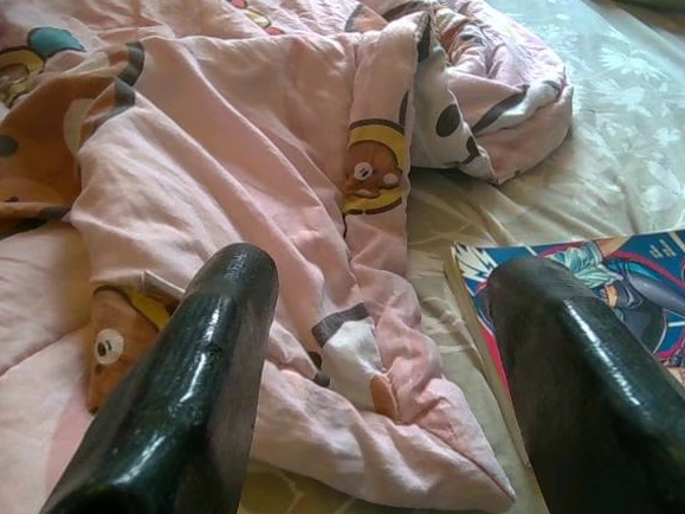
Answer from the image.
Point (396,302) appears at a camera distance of thirty centimetres.
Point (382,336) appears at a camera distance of twenty-eight centimetres.
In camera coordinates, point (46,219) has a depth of twenty-six centimetres.
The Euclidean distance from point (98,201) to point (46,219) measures six centimetres.
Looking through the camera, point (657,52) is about seventy-one centimetres away.
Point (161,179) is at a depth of twenty-four centimetres.
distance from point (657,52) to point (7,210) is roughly eighty-four centimetres
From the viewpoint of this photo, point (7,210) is twenty-five centimetres away.
